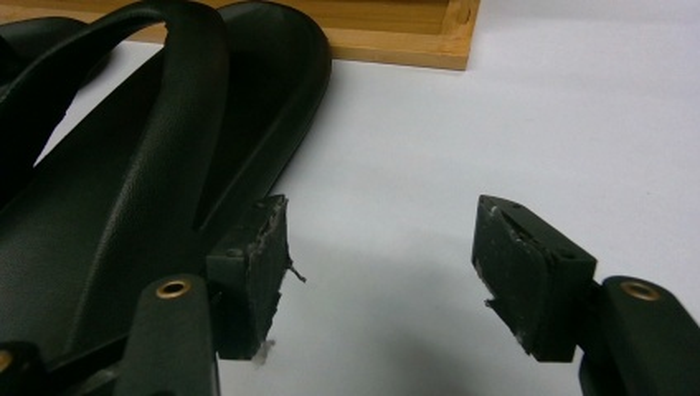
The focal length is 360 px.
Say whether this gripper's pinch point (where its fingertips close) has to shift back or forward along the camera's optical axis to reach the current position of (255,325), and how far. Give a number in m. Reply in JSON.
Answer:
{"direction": "back", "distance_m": 0.041}

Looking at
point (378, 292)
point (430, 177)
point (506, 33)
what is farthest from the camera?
point (506, 33)

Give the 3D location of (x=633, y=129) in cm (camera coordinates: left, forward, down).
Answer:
(-13.6, 17.0, -3.3)

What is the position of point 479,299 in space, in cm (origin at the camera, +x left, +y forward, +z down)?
(-4.8, 13.3, 3.8)

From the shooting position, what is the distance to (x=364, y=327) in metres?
0.132

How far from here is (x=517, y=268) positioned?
0.079 metres

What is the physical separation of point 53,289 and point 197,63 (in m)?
0.100

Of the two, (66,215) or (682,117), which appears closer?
(66,215)

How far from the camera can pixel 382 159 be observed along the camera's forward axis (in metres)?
0.177

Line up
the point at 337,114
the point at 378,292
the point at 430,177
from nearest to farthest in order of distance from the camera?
the point at 378,292 < the point at 430,177 < the point at 337,114

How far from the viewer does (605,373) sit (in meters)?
0.061

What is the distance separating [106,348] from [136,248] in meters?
0.062

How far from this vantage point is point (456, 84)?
7.97 inches

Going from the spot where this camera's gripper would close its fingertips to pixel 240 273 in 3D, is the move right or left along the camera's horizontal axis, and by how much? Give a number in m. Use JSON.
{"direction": "left", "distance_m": 0.030}

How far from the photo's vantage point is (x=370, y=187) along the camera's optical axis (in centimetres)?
16.8

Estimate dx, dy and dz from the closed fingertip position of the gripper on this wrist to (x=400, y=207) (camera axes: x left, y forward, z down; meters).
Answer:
(-0.014, 0.048, -0.002)

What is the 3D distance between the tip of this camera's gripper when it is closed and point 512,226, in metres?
0.041

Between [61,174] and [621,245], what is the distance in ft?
0.779

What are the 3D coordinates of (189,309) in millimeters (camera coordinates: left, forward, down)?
(27, 60, 19)

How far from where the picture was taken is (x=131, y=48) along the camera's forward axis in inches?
10.59

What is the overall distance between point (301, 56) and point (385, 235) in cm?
11.0

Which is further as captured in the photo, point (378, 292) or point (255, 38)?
point (255, 38)

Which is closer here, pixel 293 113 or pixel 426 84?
pixel 293 113

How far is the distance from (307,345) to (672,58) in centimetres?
24.1

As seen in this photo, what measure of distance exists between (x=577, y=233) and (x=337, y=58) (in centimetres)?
16.7

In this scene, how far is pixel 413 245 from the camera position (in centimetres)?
14.9

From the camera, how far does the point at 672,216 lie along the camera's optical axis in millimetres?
143
